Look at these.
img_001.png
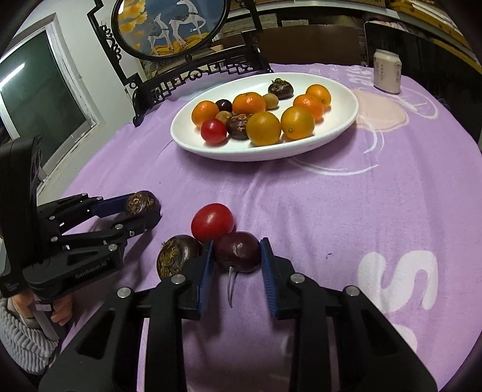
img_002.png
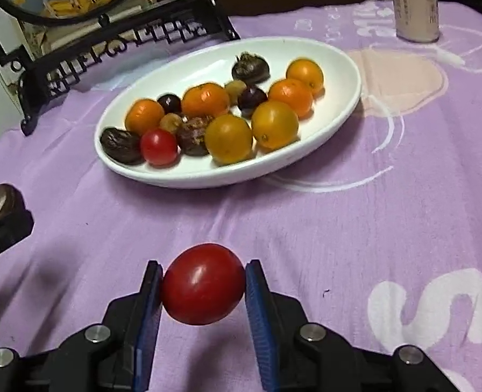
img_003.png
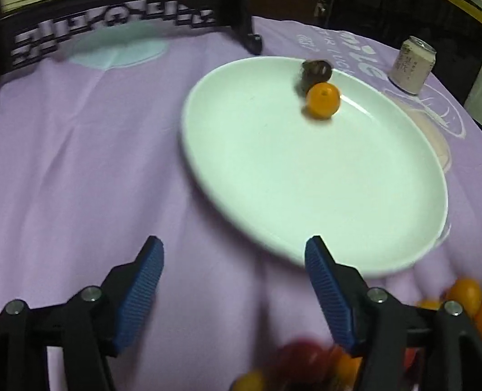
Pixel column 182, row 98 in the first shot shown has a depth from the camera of 0.453 m.
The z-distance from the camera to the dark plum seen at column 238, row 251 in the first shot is 0.110 m.
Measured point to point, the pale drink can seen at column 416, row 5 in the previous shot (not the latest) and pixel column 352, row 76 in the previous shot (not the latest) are 0.194 m apart.
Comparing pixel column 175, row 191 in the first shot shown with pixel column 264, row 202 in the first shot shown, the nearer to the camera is pixel column 264, row 202 in the first shot shown.
